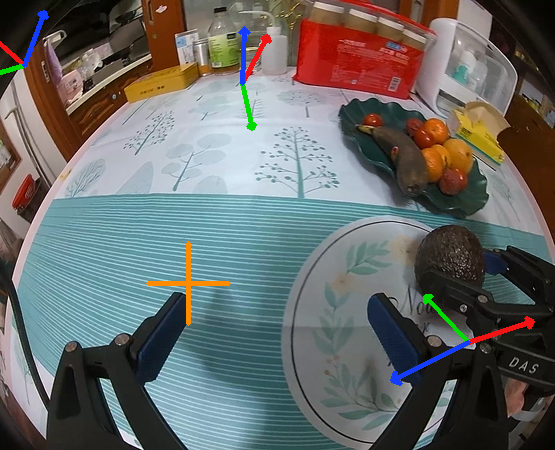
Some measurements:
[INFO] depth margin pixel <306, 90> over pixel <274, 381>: 22.7 cm
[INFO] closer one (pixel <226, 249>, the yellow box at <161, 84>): Pixel <226, 249>
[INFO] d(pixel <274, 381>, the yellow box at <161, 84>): 57.5 cm
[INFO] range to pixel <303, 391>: 11.0 cm
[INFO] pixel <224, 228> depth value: 17.4 cm
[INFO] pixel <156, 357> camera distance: 6.8 cm
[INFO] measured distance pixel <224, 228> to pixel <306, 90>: 33.7 cm
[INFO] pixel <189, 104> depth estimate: 31.4 cm
